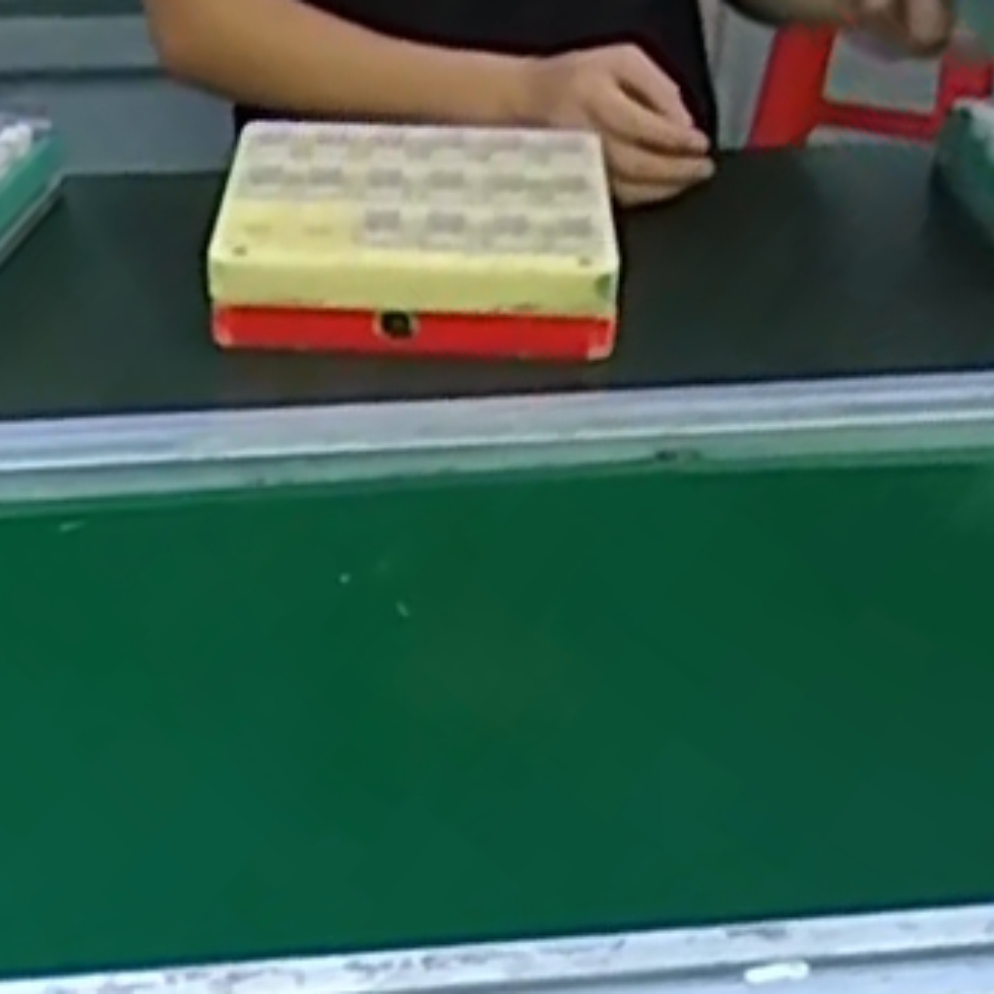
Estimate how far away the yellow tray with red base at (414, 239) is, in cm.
98.6
